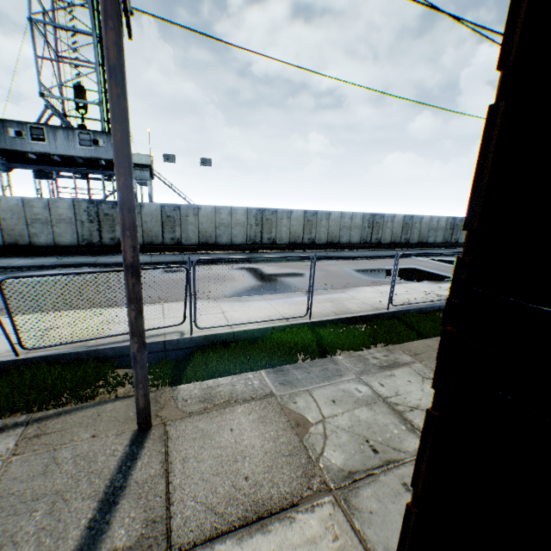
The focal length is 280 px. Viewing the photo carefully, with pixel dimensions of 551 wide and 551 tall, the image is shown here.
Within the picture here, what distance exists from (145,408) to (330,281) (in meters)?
11.9

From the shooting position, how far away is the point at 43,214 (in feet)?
53.9

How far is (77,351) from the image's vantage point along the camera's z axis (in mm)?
6602

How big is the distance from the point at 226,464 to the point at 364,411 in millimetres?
2613

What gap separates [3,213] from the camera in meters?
15.8

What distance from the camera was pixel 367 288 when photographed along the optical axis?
43.0ft

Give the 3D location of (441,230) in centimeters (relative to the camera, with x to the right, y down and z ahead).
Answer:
(1769, -482, 2941)

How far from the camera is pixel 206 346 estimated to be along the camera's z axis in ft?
25.7

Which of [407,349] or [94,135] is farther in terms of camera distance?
[94,135]

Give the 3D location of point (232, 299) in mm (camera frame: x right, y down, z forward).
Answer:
(-1698, 924, 10758)

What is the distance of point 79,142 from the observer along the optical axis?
19094 mm

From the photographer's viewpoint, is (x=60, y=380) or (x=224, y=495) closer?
(x=224, y=495)

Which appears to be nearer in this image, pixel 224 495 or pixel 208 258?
pixel 224 495

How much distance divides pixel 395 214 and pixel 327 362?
23752 mm

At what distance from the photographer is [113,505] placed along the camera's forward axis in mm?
3328

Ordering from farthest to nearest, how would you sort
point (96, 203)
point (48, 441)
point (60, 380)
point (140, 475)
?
point (96, 203)
point (60, 380)
point (48, 441)
point (140, 475)

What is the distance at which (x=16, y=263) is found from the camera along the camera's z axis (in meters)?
14.5

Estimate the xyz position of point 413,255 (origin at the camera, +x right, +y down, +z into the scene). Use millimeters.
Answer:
(12359, -1810, 24641)

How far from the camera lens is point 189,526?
3.16 metres

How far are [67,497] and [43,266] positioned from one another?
15184 millimetres

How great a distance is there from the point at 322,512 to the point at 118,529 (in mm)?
2355

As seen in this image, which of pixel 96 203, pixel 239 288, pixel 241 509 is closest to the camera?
pixel 241 509

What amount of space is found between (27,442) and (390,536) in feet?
16.9
